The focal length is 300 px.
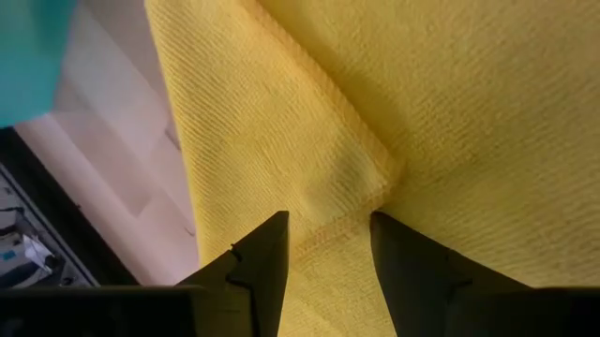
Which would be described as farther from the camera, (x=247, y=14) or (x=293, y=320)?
(x=293, y=320)

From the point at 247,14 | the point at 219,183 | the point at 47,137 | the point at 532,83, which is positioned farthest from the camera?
the point at 47,137

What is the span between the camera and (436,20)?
0.079 meters

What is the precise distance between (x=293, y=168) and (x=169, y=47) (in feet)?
0.225

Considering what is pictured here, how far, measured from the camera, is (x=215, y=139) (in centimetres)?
12.6

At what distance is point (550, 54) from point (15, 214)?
0.298m

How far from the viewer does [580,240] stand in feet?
0.267

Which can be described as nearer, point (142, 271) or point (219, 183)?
point (219, 183)

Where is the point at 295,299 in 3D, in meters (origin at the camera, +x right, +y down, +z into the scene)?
(-0.003, 0.058, 0.138)

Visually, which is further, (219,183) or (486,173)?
(219,183)

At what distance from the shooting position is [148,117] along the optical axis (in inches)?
5.73

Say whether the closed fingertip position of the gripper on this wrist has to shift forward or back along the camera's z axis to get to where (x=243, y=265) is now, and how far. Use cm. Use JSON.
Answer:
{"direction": "back", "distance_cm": 4.3}

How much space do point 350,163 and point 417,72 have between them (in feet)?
0.113

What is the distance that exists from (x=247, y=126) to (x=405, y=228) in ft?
0.224

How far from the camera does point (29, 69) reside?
5.98 inches

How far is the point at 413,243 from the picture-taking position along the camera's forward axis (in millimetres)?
78

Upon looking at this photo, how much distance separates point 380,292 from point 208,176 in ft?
0.285

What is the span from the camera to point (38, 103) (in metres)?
0.174

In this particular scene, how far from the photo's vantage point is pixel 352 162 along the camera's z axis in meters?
0.101

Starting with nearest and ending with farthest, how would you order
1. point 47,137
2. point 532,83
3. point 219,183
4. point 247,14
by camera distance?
point 532,83 < point 247,14 < point 219,183 < point 47,137

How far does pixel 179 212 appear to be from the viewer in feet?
0.529

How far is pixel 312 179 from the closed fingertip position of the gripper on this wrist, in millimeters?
17

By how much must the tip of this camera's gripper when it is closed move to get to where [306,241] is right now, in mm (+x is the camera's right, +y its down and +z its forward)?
(-9, 9, 13)

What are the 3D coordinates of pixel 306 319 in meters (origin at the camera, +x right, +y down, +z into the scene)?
(0.002, 0.069, 0.141)

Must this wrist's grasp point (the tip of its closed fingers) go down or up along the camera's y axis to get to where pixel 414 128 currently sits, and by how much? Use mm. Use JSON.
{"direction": "up", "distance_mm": 32}

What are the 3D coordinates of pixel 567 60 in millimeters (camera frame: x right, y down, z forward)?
(62, -26, 70)

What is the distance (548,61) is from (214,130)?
0.359 ft
